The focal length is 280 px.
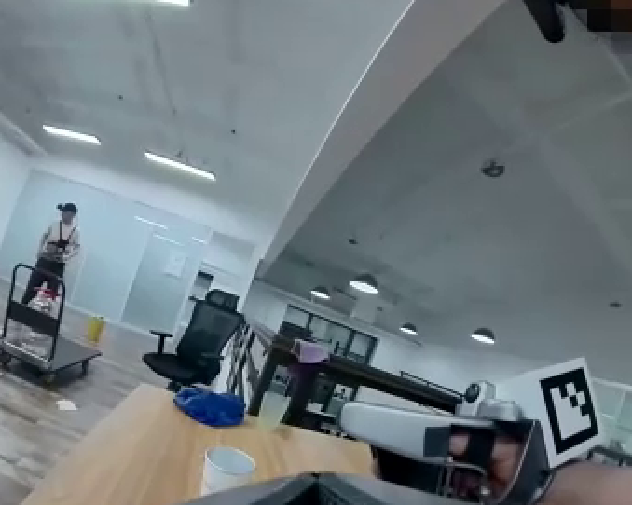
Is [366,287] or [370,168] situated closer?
[370,168]

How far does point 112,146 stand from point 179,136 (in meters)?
1.766

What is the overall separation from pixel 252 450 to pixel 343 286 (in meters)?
6.129

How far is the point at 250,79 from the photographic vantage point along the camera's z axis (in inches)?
131.47

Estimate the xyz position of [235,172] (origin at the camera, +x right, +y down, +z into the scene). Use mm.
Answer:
(-1508, -1577, 5464)

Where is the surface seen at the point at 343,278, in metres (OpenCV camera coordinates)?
(0.658, 0.596, 6.634)

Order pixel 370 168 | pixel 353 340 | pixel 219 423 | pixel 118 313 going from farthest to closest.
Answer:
pixel 353 340, pixel 118 313, pixel 370 168, pixel 219 423

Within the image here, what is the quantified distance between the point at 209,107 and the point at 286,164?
4.853 ft

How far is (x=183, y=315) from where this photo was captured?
4.963 metres

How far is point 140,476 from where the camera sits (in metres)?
0.303

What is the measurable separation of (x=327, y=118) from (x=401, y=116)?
1.048 metres

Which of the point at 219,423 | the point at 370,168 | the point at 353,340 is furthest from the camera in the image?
the point at 353,340

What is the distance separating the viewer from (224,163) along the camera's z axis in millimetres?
5266

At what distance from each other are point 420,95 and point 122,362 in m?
4.159

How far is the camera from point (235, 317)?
7.903ft

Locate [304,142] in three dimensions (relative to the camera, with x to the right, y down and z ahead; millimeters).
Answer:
(-153, -1588, 4143)

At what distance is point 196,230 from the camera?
5.255 m

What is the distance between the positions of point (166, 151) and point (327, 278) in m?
4.320

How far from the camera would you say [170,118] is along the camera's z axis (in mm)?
4405

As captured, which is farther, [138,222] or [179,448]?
[138,222]

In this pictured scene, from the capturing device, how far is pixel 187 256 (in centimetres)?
508.1

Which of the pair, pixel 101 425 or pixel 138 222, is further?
pixel 138 222

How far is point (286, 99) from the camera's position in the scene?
138.53 inches
